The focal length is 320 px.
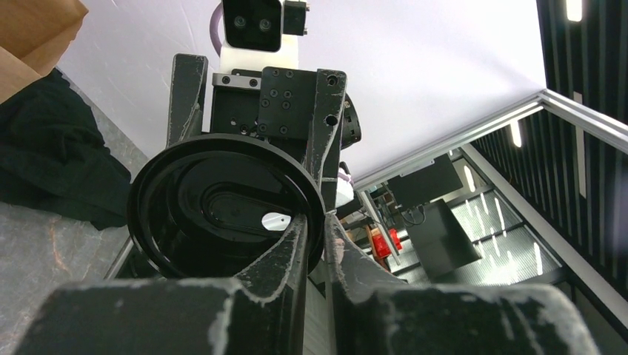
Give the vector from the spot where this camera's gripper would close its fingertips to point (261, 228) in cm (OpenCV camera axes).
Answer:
(-2.7, 0.7, 1.2)

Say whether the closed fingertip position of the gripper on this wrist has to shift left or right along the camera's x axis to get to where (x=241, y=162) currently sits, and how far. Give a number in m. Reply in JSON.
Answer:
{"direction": "left", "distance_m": 0.032}

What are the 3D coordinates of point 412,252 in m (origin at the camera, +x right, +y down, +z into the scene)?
(1.211, 0.966, 4.170)

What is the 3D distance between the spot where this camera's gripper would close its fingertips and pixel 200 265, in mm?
68

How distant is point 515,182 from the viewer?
13.678ft

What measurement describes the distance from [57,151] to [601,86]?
3.08 meters

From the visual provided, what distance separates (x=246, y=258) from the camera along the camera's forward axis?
17.1 cm

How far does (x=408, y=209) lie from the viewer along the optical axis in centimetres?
104.4

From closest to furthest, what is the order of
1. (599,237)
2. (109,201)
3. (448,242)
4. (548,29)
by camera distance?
(109,201), (548,29), (599,237), (448,242)

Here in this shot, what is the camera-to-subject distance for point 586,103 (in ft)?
8.10

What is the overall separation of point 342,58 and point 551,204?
12.920ft

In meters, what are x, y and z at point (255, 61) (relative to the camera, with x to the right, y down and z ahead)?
(-0.050, -0.092, 0.249)

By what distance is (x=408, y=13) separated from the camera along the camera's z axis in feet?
2.17

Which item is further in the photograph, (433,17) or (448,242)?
(448,242)

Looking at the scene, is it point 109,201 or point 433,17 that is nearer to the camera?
point 109,201

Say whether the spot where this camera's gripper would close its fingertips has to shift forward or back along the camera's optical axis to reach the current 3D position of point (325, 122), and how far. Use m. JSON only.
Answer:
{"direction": "forward", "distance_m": 0.062}

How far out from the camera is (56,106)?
506 mm

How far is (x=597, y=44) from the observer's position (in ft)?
7.14

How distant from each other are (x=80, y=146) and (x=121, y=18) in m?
0.31

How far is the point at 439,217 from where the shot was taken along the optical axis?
4189 millimetres

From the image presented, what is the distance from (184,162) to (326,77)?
0.13m

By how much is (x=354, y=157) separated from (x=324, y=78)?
634 mm

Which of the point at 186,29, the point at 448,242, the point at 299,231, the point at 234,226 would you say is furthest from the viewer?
the point at 448,242

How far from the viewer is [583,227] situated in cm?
326.1

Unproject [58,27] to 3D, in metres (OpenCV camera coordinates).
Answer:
(-0.251, -0.145, 0.305)

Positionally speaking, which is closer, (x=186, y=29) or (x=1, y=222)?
(x=1, y=222)

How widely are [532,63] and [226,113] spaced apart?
794mm
